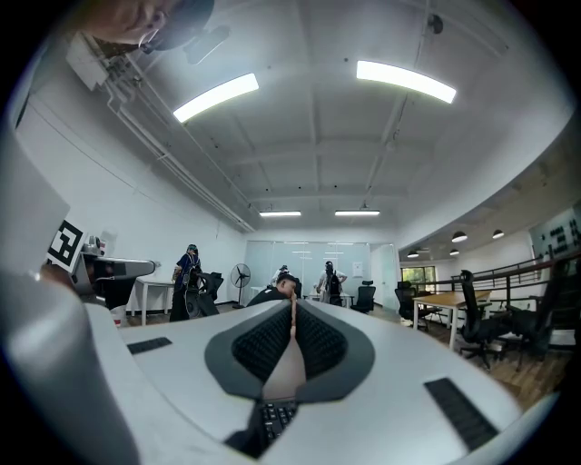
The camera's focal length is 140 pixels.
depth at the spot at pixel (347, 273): 4.03 m
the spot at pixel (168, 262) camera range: 2.25 m
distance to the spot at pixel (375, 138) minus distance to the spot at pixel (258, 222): -3.12 m
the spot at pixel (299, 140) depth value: 2.57 m
